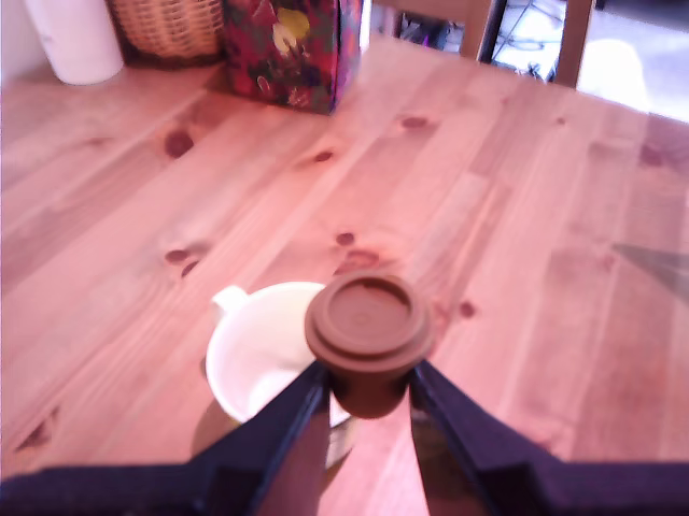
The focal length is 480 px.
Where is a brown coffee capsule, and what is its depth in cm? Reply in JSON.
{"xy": [369, 330], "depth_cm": 11.1}
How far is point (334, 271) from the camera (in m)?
0.365
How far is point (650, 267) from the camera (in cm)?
38.1
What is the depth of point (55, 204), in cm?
39.3
